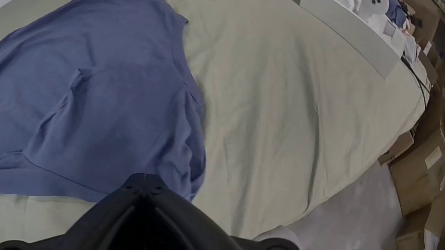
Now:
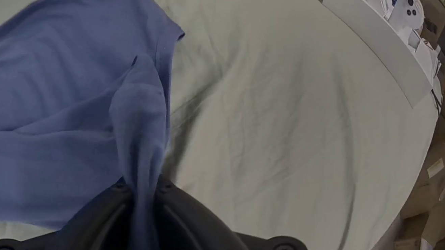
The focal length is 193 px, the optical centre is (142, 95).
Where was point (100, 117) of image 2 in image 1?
[129, 67]
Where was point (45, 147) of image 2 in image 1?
[89, 84]
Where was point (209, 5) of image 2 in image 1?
[205, 8]
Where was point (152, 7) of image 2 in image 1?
[164, 8]
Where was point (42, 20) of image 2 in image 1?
[81, 14]
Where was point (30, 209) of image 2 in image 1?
[72, 124]
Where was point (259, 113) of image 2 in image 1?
[234, 67]
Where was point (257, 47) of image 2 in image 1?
[236, 32]
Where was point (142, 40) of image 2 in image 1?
[157, 27]
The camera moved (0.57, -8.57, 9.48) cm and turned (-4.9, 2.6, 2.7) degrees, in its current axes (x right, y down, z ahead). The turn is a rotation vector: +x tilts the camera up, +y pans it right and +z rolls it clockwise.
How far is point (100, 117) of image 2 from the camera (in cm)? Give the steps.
In image 1: (129, 67)
Lens distortion: small
With the camera's turn undone = (129, 67) rotated by (4.9, -2.6, -2.7) degrees = (118, 51)
Shift in y = 51 - 117 = -66 px
Pixels from centre = 51 - 95 = -44 px
Depth = (focal length * move down - pixels from centre * move ahead) / shift = (193 * (-8.57) - (-44) * 9.48) / (-66) = (-1654.01 - (-417.12)) / (-66) = -1236.89 / (-66) = 18.7 cm
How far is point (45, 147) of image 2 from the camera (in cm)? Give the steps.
In image 1: (89, 84)
Lens distortion: too large to triangulate
Estimated depth ~ 17.2 cm
